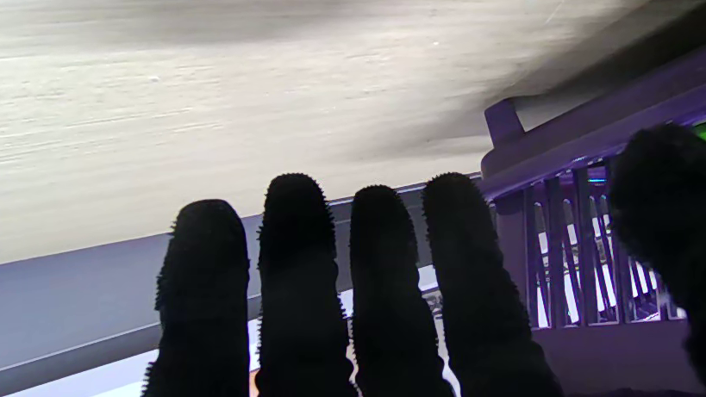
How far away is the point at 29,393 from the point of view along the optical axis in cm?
48.1

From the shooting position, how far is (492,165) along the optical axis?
320 millimetres

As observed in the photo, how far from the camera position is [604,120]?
0.24 metres

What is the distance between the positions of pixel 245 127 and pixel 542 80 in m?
0.19

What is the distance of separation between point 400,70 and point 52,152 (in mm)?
173

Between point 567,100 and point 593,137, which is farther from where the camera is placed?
point 567,100

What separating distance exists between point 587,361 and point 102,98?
26.1 cm

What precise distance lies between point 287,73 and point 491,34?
0.10 metres

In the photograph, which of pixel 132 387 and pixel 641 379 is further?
pixel 132 387

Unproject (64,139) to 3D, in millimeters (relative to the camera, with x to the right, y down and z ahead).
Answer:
(-131, -27, 224)

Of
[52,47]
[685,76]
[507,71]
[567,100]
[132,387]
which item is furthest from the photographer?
[132,387]

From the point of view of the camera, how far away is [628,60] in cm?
31.2

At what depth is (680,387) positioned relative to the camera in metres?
0.20

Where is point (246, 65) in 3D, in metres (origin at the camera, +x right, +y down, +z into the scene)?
(-0.043, -0.054, 0.199)

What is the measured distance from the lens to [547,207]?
288 mm

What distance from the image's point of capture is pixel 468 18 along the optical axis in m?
0.20

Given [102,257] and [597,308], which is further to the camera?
[102,257]

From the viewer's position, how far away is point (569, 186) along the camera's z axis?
274 mm

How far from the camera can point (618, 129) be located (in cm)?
23.5

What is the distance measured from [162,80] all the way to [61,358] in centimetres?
44.3

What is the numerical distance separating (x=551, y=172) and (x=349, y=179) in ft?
0.69

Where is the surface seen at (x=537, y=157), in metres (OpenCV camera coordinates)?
(0.113, -0.025, 0.281)

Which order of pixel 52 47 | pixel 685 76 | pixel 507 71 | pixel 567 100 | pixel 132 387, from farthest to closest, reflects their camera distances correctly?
pixel 132 387 → pixel 567 100 → pixel 507 71 → pixel 685 76 → pixel 52 47
